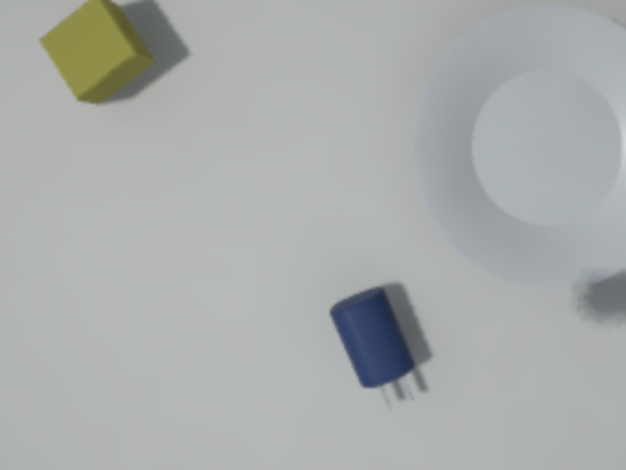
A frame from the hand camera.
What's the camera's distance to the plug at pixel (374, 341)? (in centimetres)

37.8

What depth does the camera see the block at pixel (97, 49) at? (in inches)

14.1

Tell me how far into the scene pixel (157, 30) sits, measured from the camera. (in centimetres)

39.3

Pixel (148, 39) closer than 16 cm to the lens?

No.

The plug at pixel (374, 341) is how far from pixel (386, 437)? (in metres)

0.070

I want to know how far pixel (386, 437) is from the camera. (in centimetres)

41.2

